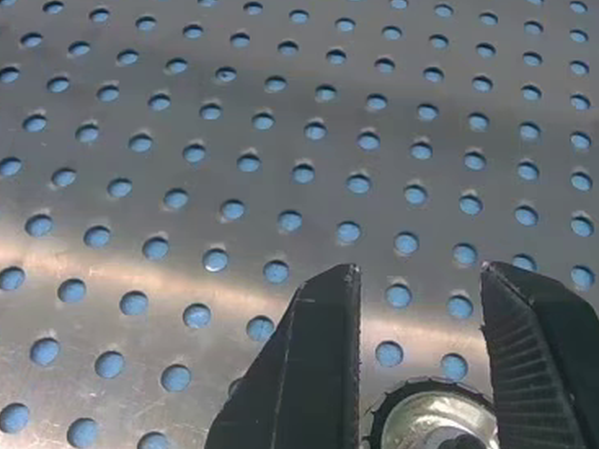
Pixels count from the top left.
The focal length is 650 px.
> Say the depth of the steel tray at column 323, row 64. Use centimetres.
20.1 cm
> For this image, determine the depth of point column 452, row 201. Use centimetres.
17.6 cm
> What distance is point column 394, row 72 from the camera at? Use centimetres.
20.0 cm
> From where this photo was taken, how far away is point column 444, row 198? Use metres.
0.177 m
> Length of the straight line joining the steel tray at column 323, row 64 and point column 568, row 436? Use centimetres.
15.6 cm
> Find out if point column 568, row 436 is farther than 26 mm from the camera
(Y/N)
Y
